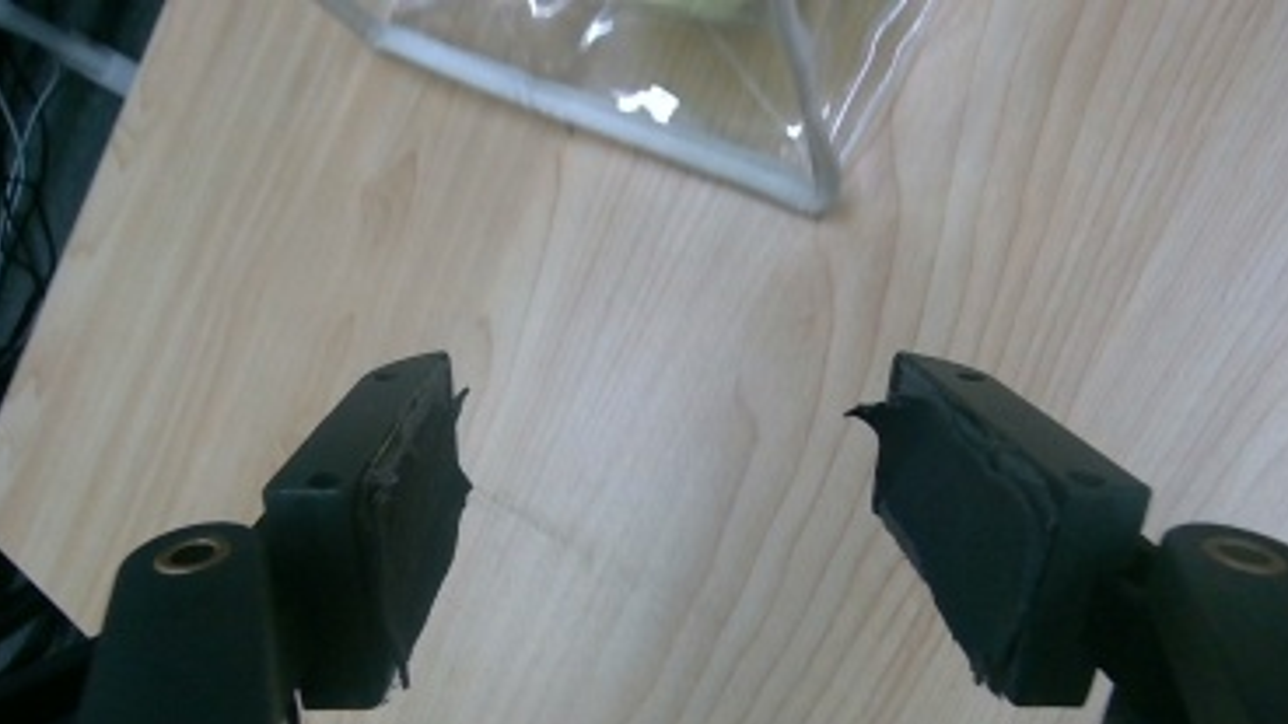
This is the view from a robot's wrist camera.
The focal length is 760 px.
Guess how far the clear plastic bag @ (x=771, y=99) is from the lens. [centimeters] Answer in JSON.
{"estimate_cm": 24.1}

